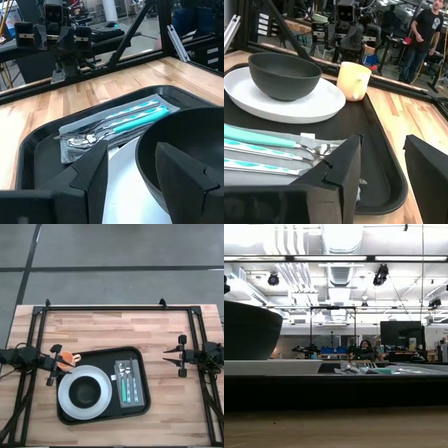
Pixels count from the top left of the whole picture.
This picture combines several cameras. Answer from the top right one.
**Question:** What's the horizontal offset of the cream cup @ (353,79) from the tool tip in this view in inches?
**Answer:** Left: 1.8 inches

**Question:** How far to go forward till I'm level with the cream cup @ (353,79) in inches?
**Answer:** 16.8 inches

